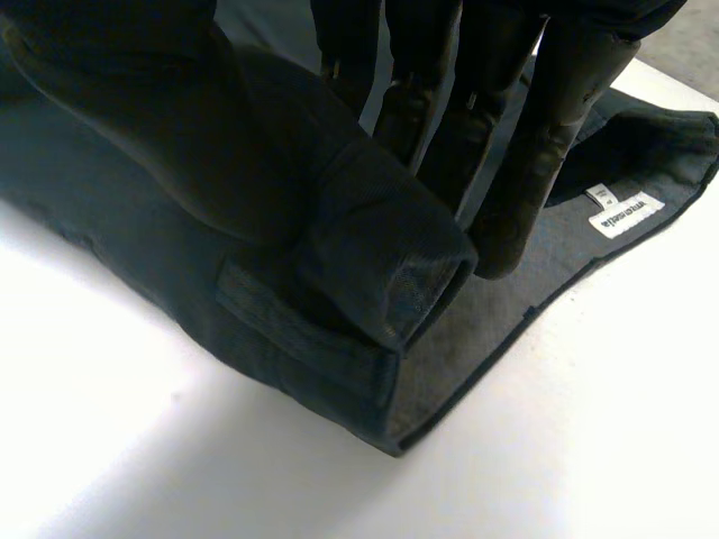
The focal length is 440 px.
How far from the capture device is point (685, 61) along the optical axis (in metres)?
0.58

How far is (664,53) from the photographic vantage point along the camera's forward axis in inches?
23.09

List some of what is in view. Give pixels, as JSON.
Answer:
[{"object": "small white rectangular label", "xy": [626, 213]}]

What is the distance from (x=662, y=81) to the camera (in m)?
0.57
